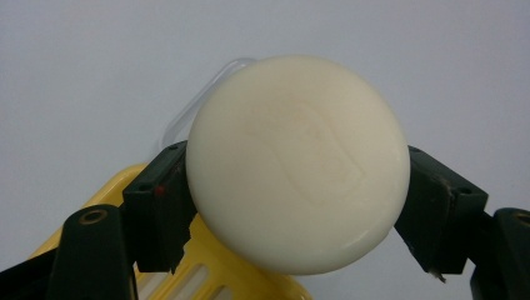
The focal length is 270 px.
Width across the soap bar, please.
0.059 m
